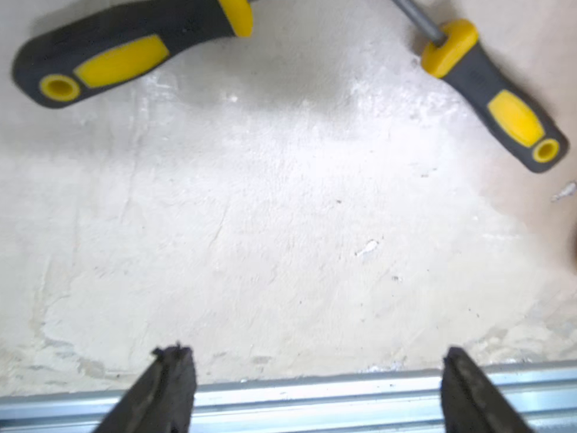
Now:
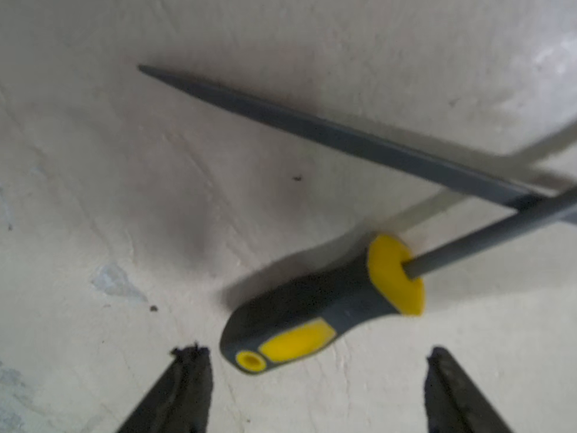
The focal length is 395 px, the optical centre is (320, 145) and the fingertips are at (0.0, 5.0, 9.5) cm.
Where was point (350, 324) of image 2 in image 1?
[184, 44]
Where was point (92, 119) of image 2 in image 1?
out of view
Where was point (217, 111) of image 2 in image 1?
out of view
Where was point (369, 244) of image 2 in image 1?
out of view
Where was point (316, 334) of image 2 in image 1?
[148, 52]
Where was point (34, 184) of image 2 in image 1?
out of view
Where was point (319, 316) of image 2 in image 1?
[154, 31]
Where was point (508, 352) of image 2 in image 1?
[292, 137]
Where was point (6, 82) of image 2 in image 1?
out of view
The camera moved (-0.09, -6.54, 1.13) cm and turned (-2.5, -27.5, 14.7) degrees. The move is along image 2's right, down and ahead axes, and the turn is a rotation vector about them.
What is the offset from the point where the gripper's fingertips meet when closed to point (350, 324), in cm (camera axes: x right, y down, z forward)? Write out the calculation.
Match in image 1: (184, 44)
Lens distortion: small
With the camera's turn undone = (184, 44) rotated by (2.5, 27.5, -14.7) degrees = (354, 44)
Shift in y = 44 - 324 = -280 px
Pixels from centre = 44 - 145 = -101 px
Depth = (focal length · move down - pixels from centre · move ahead) / shift = (395 · (-6.54) - (-101) · 1.13) / (-280) = (-2583.3 - (-114.13)) / (-280) = -2469.17 / (-280) = 8.8 cm
Right of the camera ≈ 0.7 cm
Down from the camera ≈ 3.7 cm
From the fingertips = (right, down, depth) - fingertips = (0.7, 3.7, 8.8) - (0.0, 5.0, 9.5) = (0.7, -1.3, -0.7) cm
Between the fingers? maybe
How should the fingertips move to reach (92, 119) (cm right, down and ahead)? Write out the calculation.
Match in image 1: out of view, so can't triangulate
Depth by eye ≈ 8.6 cm
Right of the camera = (x - centre x) · depth / focal length = (92 - 320) · 8.6 / 395 = -5.0 cm
Down from the camera = (y - centre y) · depth / focal length = (119 - 145) · 8.6 / 395 = -0.6 cm
From the fingertips = (right, down, depth) - fingertips = (-5.0, -0.6, 8.6) - (0.0, 5.0, 9.5) = (-5.0, -5.6, -0.9) cm
Between the fingers? no
